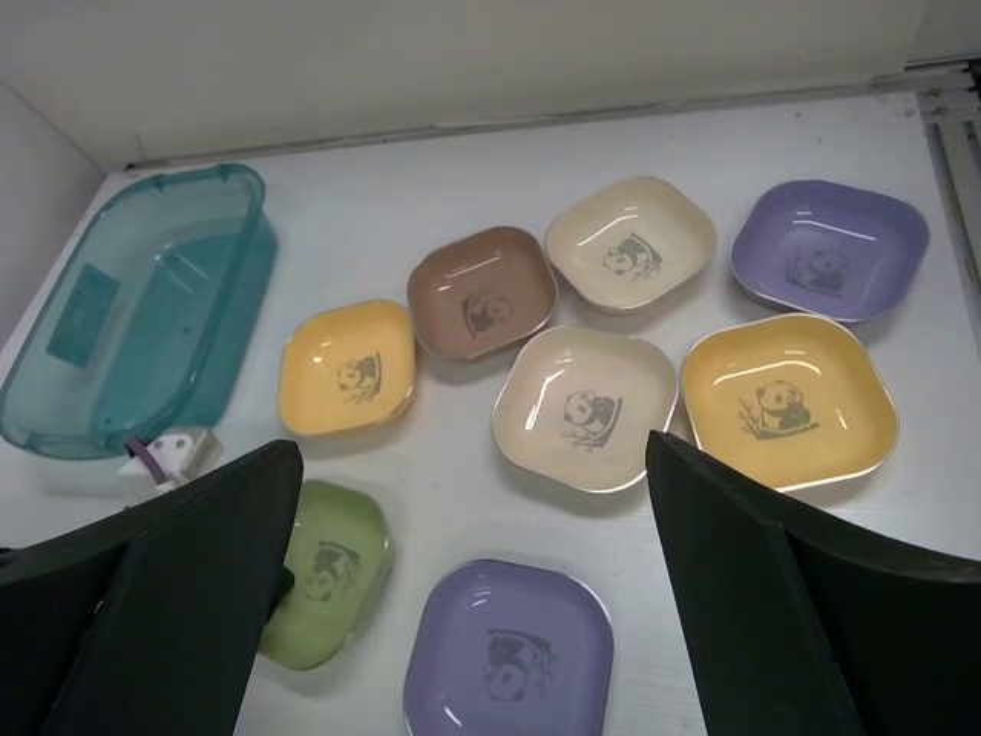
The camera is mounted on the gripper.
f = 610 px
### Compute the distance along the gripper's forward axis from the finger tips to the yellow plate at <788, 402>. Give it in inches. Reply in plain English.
Measured along the approach axis, the fingertips are short of the yellow plate at <788, 402> by 8.5in.

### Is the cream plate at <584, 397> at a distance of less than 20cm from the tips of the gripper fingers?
no

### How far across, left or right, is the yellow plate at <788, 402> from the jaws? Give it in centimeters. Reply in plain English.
Laterally, the yellow plate at <788, 402> lies away from the gripper tips by 24.8cm to the right.

